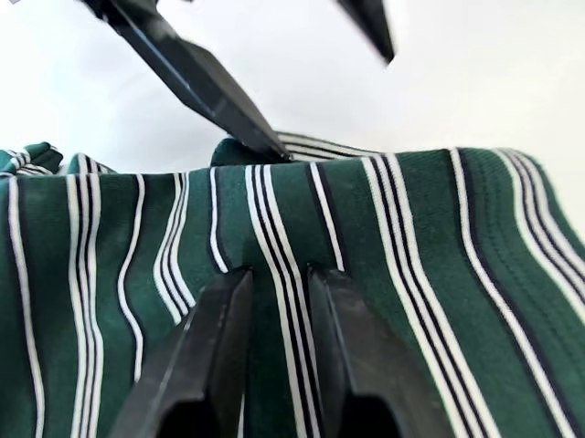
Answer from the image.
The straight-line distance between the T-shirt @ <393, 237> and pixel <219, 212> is 6.4 cm.
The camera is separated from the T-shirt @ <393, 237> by 9.5 cm.
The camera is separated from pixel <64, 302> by 9.6 cm.
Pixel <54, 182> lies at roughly 9.9 cm from the camera.
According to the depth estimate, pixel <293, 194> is 10.3 cm from the camera.
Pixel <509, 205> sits 9.7 cm from the camera.
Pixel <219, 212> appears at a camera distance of 10.5 cm.
